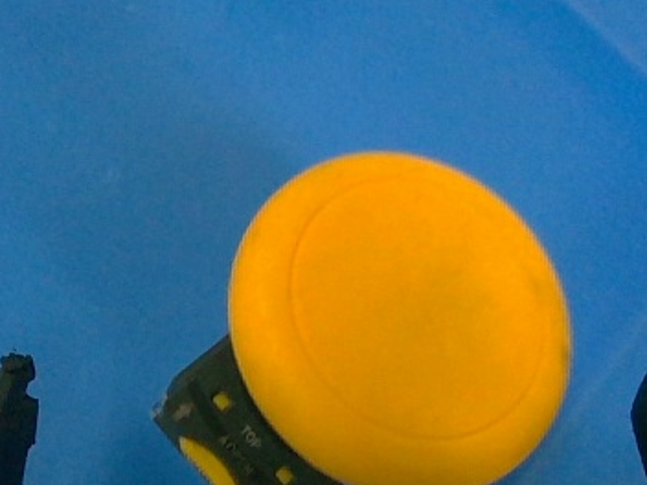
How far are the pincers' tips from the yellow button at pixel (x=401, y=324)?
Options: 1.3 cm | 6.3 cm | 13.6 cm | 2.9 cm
2.9 cm
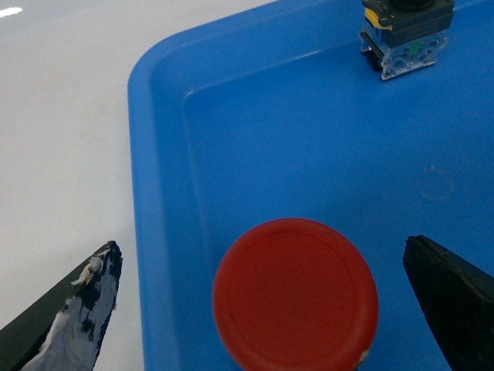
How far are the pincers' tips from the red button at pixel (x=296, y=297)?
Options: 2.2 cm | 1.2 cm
2.2 cm
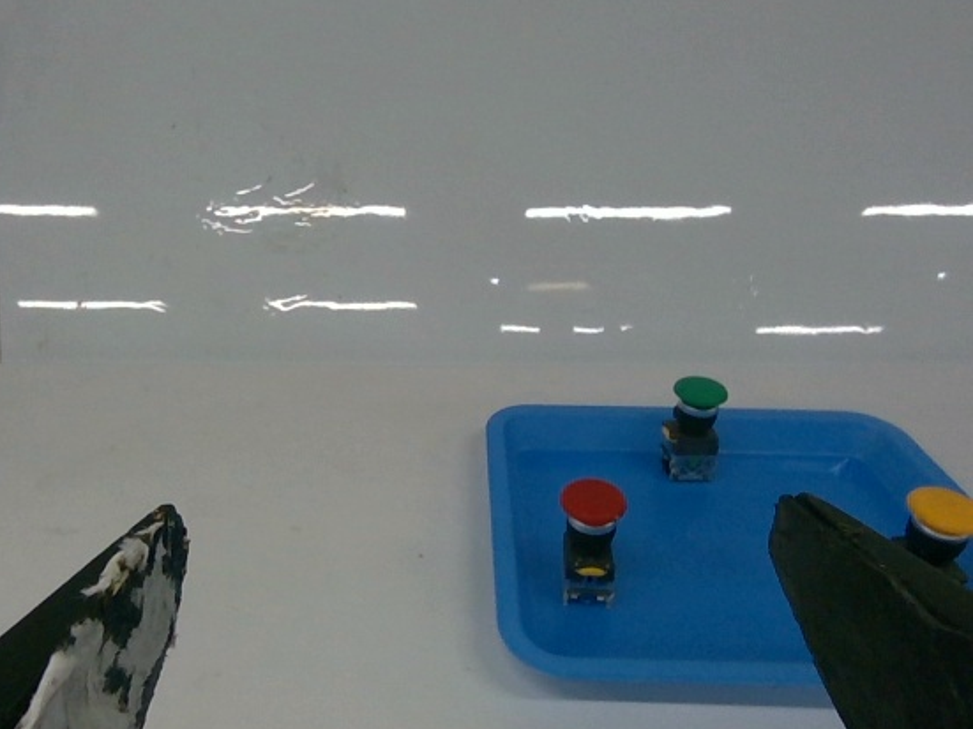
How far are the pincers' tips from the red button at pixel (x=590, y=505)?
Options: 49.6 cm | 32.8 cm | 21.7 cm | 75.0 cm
32.8 cm
